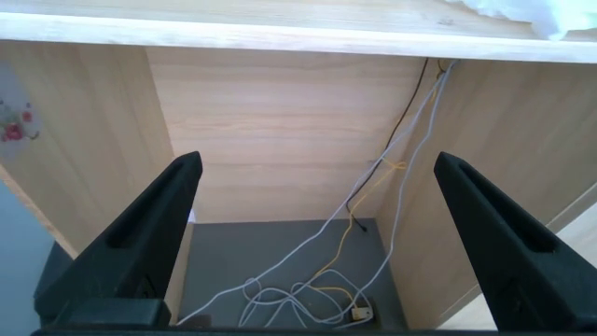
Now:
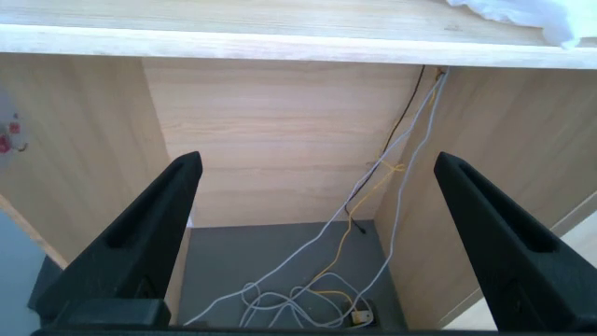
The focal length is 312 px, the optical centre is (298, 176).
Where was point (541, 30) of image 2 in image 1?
[530, 24]
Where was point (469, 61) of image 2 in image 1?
[463, 53]
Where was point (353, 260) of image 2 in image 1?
[353, 258]
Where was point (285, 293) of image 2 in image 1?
[286, 289]
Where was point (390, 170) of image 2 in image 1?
[391, 168]
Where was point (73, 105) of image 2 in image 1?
[81, 98]
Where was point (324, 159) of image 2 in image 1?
[325, 156]
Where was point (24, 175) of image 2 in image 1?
[34, 162]
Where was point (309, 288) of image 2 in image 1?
[309, 285]
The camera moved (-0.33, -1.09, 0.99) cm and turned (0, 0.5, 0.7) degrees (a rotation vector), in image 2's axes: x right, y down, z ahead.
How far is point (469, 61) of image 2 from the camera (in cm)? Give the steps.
Match in image 1: (463, 53)
Lens distortion: small
With the camera's turn undone = (463, 53) rotated by (0, -0.5, -0.7) degrees = (458, 52)
Disparity in x = 458 - 469 = -11 px
Pixels from centre = 458 - 298 = 160 px
Depth = (focal length * move right - pixels from centre * move ahead) / disparity = (312 * (-0.33) - 160 * 0.99) / (-11) = (-102.96 - 158.4) / (-11) = -261.36 / (-11) = 23.8 cm
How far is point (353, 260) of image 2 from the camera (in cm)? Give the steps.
Match in image 1: (353, 258)
Lens distortion: small
With the camera's turn undone = (353, 258) rotated by (0, -0.5, -0.7) degrees = (351, 257)
Disparity in y = 257 - 260 = -3 px, too small to triangulate
Depth by eye ~ 111.5 cm
